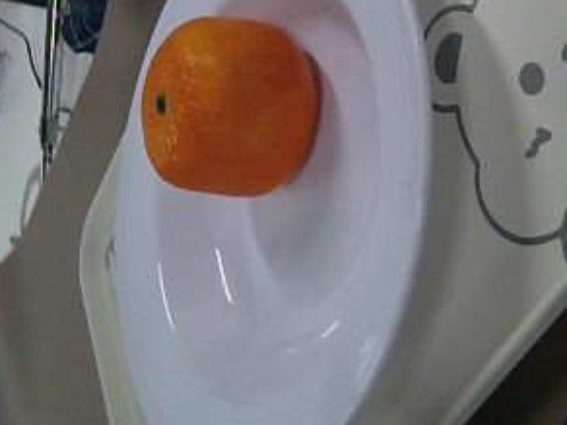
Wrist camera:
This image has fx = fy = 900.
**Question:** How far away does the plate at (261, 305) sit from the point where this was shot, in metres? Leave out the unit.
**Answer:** 0.338

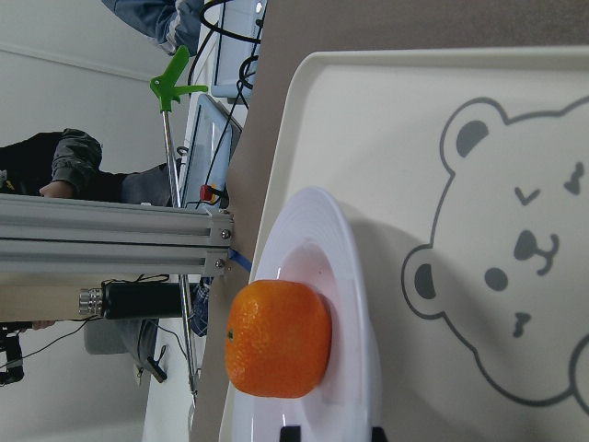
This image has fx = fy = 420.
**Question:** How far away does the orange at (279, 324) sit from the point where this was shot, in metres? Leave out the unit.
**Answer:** 0.213

